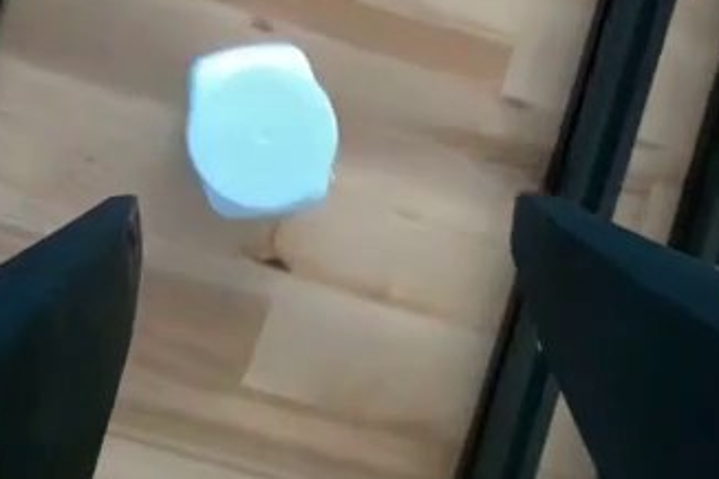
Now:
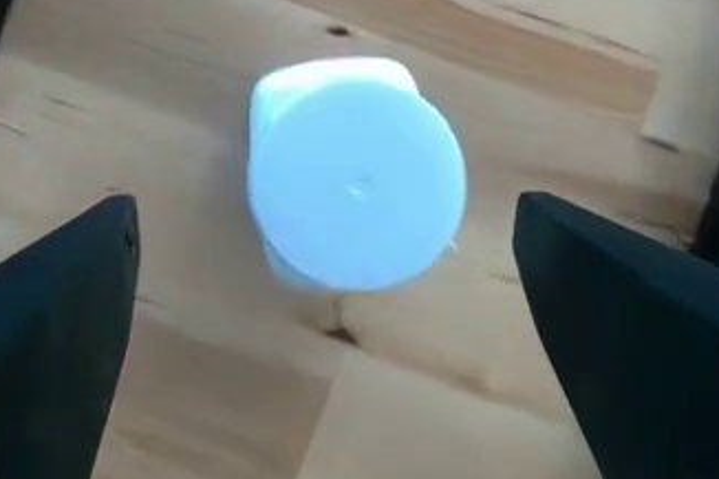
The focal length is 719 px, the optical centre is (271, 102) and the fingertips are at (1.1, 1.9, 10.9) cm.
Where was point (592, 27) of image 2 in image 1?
[460, 13]
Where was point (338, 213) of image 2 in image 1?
[255, 162]
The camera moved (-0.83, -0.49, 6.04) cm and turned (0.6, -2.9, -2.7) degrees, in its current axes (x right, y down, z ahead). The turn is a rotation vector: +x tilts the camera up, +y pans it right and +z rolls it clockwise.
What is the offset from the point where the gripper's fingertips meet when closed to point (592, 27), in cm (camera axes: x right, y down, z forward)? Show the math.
Same point in image 1: (460, 13)
Lens distortion: small
With the camera's turn undone = (460, 13) rotated by (-0.6, 2.9, 2.7) degrees = (503, 29)
Parallax in x = 503 - 592 = -89 px
Pixels from centre = 503 - 271 = 232 px
Depth = (focal length * move right - pixels from centre * move ahead) / parallax = (719 * (-0.83) - 232 * 6.04) / (-89) = (-596.77 - 1401.28) / (-89) = -1998.05 / (-89) = 22.4 cm
Right of the camera = (x - centre x) * depth / focal length = (592 - 271) * 22.4 / 719 = 10.0 cm
Down from the camera = (y - centre y) * depth / focal length = (27 - 102) * 22.4 / 719 = -2.3 cm
From the fingertips = (right, down, depth) - fingertips = (10.0, -2.3, 22.4) - (1.1, 1.9, 10.9) = (8.9, -4.2, 11.5) cm
Between the fingers? no
